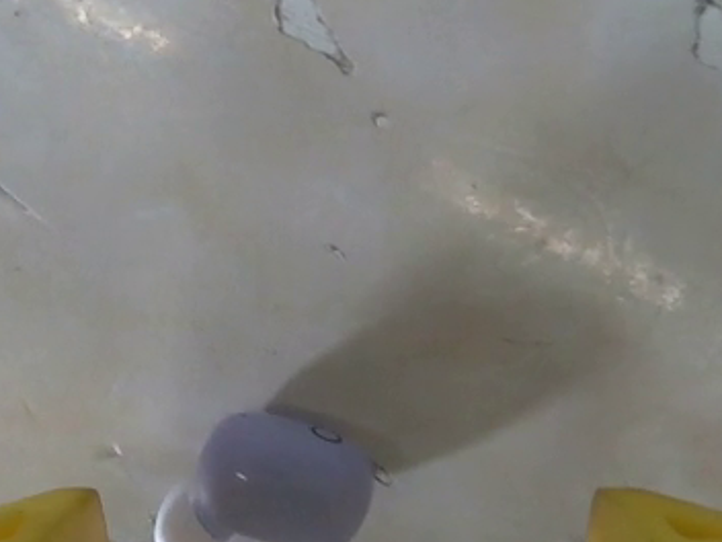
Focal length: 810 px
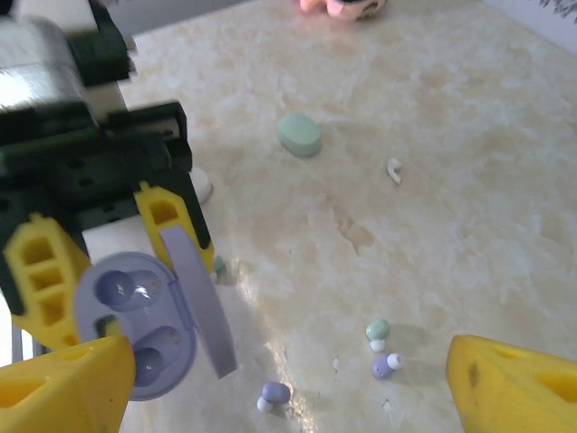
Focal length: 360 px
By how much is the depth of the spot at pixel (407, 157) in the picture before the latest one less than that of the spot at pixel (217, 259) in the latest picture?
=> 10.0 inches
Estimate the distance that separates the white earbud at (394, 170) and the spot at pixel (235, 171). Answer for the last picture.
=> 7.3 inches
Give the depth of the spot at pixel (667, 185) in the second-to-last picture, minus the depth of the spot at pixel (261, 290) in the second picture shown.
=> -9.4 inches
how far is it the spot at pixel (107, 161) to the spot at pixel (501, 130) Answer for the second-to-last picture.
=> 1.9 inches
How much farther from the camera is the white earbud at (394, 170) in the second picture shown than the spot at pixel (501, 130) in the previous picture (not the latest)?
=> 12.1 inches
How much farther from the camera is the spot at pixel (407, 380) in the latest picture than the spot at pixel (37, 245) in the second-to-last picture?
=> 7.5 inches
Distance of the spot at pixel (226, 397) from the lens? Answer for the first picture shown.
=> 4.1 inches
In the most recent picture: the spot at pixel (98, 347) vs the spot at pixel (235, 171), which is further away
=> The spot at pixel (235, 171)
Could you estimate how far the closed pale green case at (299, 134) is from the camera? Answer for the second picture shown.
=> 16.5 inches
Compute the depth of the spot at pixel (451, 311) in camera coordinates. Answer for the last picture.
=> 12.5 inches
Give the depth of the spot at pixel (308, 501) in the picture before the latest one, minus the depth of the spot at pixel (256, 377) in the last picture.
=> -8.0 inches
